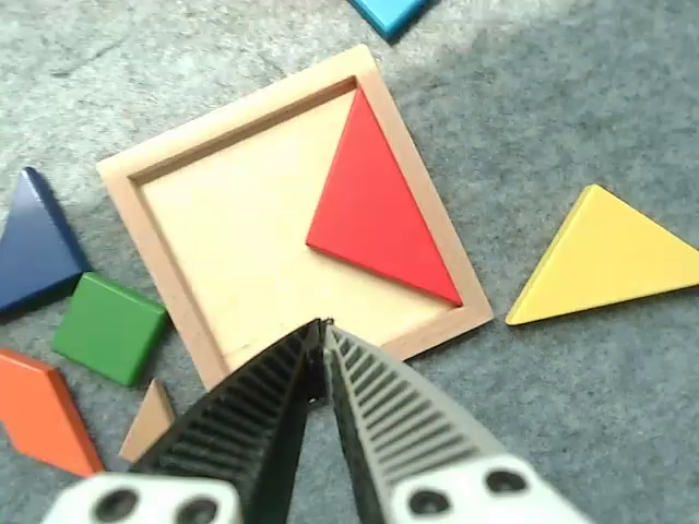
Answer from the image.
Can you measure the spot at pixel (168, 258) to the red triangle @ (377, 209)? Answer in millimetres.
87
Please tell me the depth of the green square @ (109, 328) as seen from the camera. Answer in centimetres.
19.8
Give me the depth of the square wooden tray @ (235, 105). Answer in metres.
0.200
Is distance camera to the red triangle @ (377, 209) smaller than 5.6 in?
Nope
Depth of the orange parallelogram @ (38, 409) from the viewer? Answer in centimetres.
19.7
